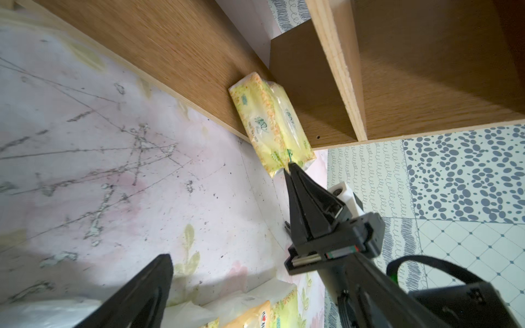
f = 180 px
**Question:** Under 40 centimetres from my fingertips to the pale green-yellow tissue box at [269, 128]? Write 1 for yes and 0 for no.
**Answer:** 1

